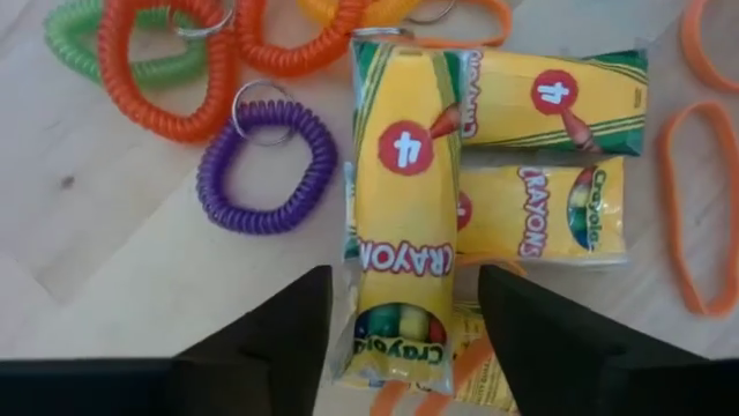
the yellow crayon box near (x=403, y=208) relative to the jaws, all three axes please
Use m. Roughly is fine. Shift 0.00 m to the left, 0.02 m up and 0.01 m back.
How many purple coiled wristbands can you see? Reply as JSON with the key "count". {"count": 1}
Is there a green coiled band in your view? Yes, there is
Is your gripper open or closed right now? It's open
